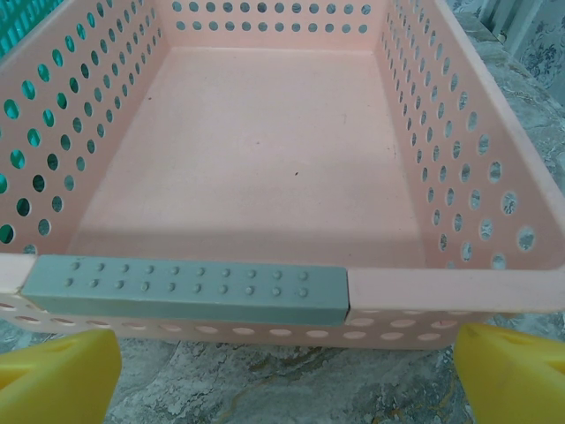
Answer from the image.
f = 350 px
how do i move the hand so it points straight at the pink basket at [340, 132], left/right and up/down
Right by 3.9 cm and up by 1.9 cm.
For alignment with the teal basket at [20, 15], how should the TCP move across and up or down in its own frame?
Left by 14.4 cm and up by 8.9 cm.
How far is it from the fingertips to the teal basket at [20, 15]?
About 22.4 cm.
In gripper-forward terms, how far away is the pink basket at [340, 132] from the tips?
About 17.4 cm.
